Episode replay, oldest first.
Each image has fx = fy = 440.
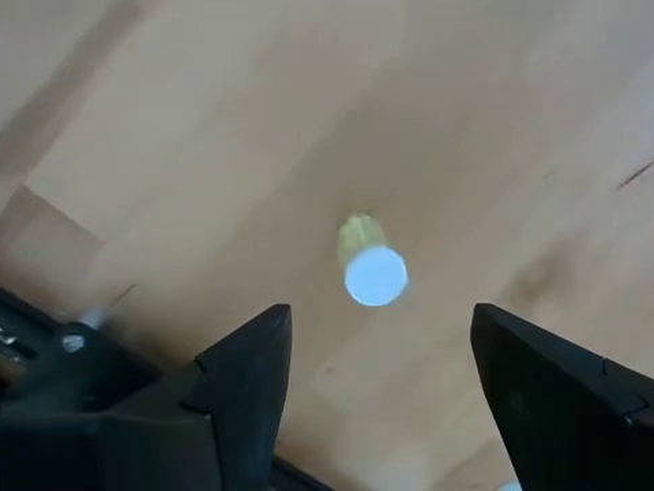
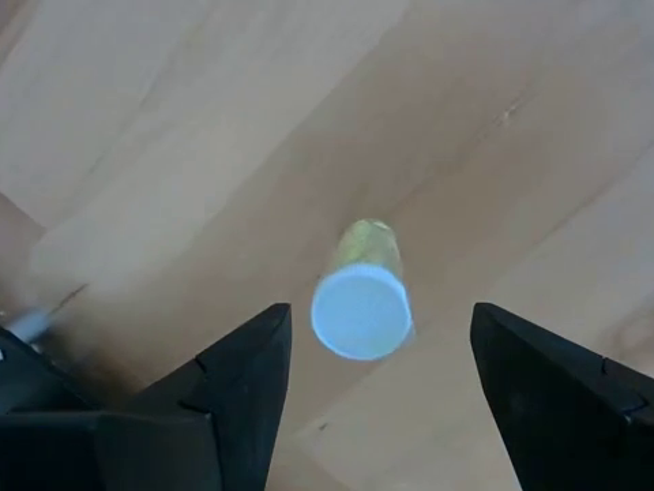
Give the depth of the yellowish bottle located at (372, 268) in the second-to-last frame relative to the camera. ~7.6 in
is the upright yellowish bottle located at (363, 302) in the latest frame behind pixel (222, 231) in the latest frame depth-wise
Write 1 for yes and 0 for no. 0
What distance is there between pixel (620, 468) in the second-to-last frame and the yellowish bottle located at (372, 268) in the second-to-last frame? ~5.5 in
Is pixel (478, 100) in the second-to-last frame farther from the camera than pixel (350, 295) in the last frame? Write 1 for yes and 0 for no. 1
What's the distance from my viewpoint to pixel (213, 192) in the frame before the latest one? ~9.3 in
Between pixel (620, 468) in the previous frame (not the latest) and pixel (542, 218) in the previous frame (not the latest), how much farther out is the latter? ~7.9 in
